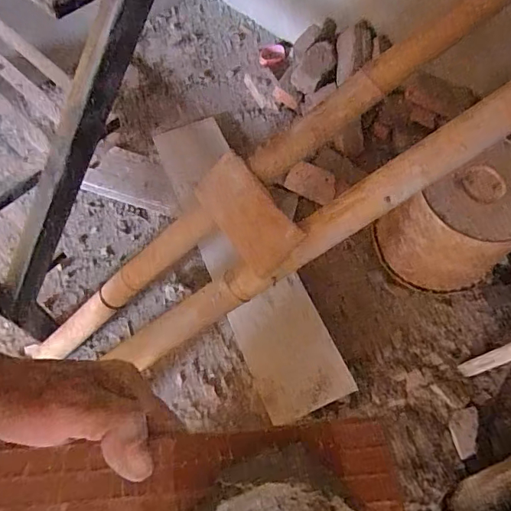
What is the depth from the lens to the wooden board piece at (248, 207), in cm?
74.2
